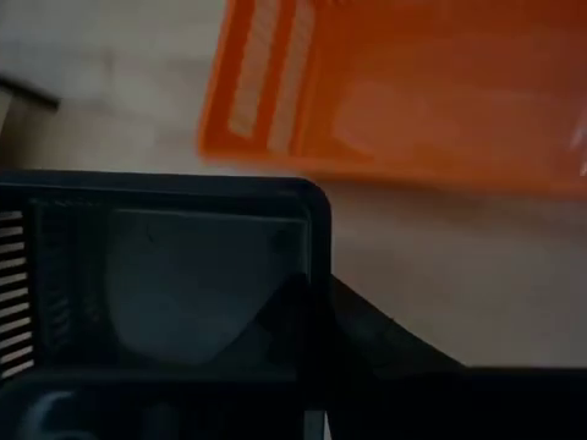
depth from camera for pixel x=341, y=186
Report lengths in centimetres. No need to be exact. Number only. 19
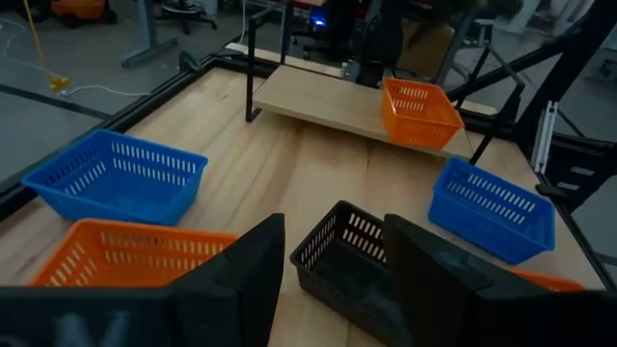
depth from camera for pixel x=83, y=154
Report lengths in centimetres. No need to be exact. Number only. 38
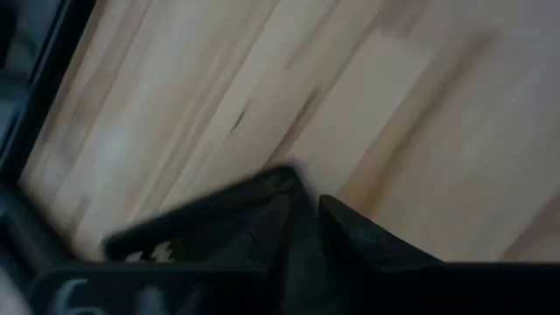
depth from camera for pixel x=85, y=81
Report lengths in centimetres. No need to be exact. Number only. 28
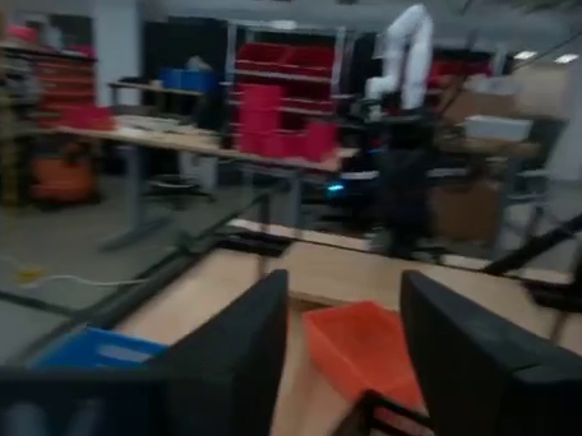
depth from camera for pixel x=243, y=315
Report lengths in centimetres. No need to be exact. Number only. 8
